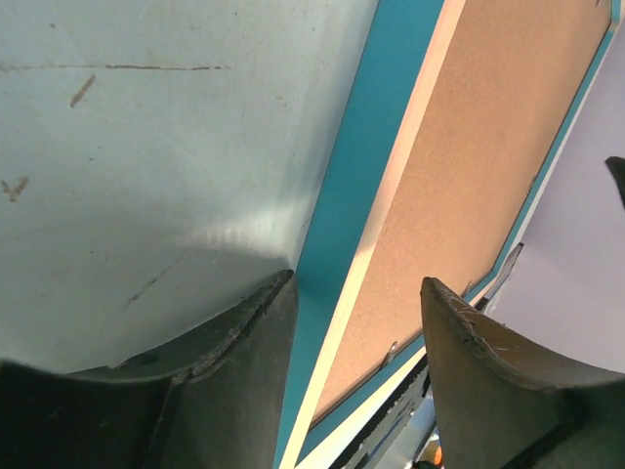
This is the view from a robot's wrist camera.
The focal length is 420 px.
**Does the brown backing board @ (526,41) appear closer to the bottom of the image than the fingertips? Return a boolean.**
false

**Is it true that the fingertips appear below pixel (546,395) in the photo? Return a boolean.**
false

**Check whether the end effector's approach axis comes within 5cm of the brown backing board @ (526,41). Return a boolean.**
false

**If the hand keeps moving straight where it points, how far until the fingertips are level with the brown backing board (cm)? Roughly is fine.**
17

